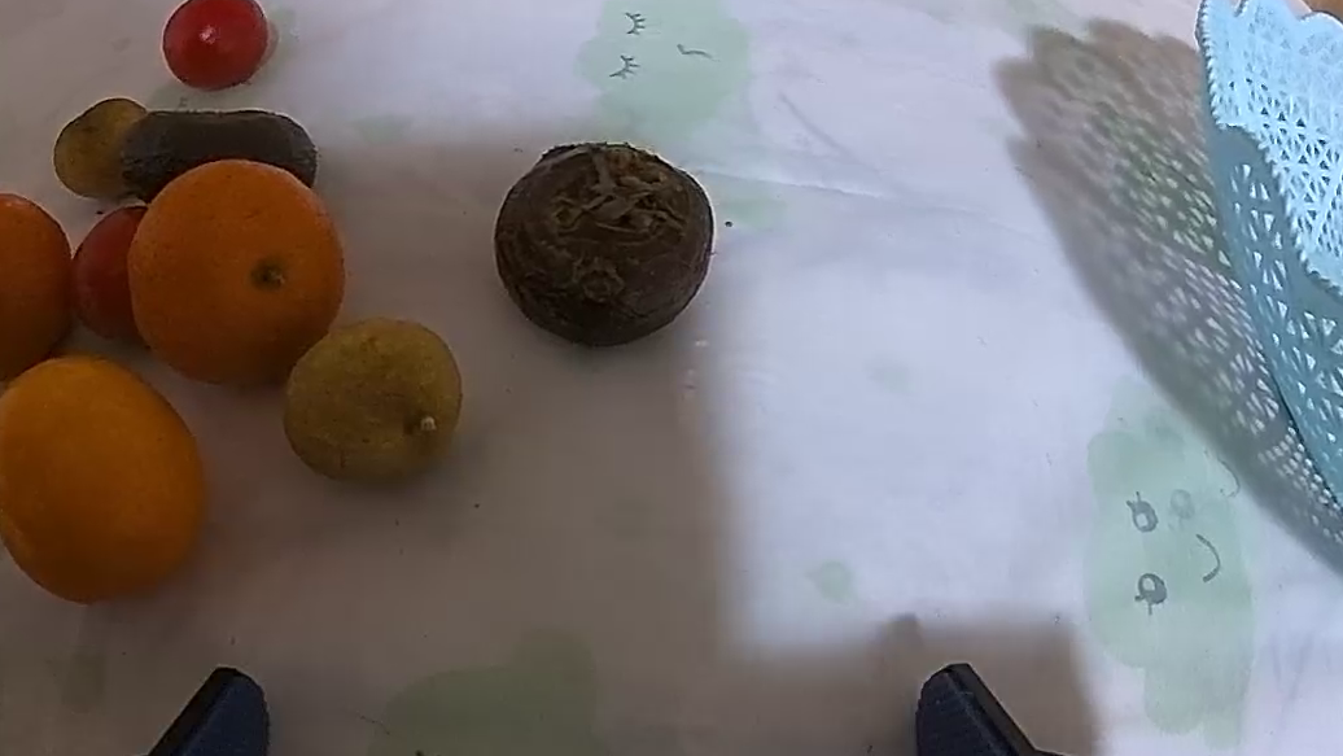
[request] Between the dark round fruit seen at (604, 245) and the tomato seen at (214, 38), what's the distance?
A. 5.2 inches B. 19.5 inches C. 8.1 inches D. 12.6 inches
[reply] A. 5.2 inches
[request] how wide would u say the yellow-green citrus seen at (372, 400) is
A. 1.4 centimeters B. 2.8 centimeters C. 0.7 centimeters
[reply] B. 2.8 centimeters
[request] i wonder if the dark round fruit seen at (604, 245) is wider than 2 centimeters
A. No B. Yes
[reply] B. Yes
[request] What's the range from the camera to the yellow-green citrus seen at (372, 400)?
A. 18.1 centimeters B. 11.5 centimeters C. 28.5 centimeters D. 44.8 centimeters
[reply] B. 11.5 centimeters
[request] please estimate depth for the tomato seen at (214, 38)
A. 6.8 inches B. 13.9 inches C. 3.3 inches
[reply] A. 6.8 inches
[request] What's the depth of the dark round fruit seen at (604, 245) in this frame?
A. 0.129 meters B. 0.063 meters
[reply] A. 0.129 meters
